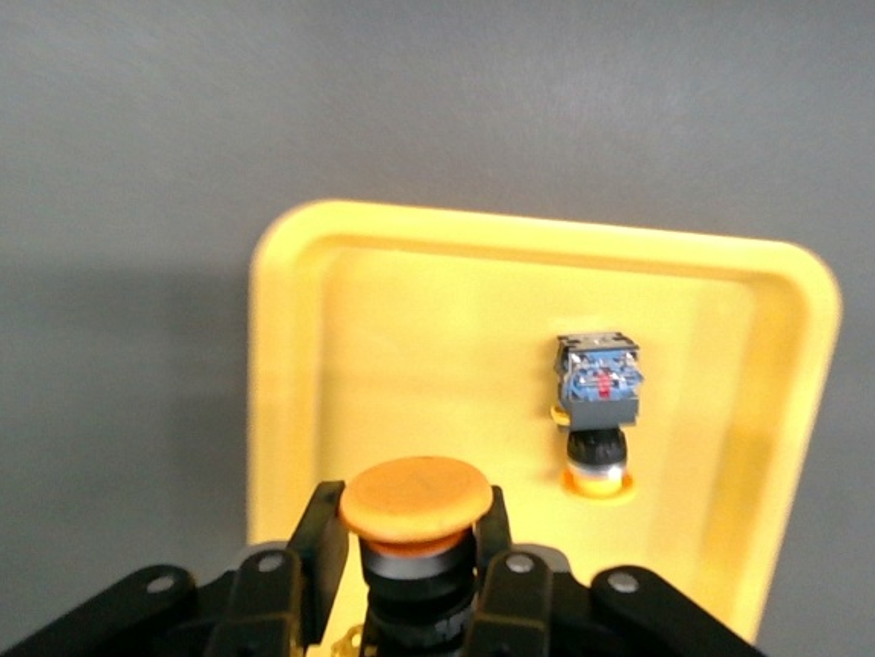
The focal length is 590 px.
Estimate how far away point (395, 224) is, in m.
0.25
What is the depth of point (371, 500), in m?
0.14
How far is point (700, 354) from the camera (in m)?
0.30
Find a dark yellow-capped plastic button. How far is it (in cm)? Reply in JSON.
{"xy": [423, 499], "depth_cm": 13.5}
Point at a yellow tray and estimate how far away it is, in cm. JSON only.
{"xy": [406, 326], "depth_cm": 29.3}
